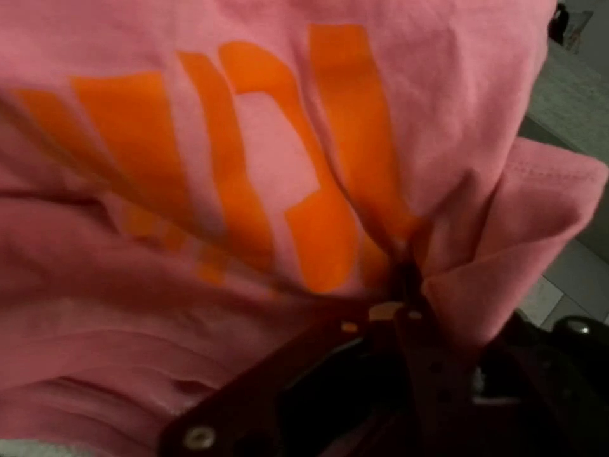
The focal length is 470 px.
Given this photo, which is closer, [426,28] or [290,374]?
[290,374]

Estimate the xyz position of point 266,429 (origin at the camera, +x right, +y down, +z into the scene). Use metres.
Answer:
(-0.007, 0.038, 0.088)

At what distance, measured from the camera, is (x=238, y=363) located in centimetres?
15.3

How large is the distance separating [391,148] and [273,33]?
48mm

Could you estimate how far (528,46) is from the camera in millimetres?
126

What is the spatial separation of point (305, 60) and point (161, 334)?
97 millimetres

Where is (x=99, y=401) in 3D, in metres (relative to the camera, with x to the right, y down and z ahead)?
(-0.066, 0.056, 0.158)

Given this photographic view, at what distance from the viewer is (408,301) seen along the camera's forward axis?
0.138m

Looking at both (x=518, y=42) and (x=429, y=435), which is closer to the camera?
(x=429, y=435)

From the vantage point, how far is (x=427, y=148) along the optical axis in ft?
0.444

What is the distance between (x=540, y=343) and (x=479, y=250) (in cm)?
3.5

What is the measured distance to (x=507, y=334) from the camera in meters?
0.114

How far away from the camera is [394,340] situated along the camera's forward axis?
0.119 m

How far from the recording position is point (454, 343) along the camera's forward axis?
4.53 inches

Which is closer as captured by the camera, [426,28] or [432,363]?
[432,363]

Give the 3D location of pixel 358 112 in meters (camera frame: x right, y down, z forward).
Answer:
(0.017, -0.035, 0.140)

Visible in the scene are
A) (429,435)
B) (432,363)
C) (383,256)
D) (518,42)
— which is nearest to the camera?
(429,435)

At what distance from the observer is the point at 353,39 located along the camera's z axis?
134 mm

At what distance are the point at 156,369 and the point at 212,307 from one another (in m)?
0.027

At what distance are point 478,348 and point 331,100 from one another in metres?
0.083

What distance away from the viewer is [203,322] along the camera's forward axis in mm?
154

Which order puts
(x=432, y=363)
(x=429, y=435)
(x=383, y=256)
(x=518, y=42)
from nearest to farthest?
(x=429, y=435)
(x=432, y=363)
(x=518, y=42)
(x=383, y=256)
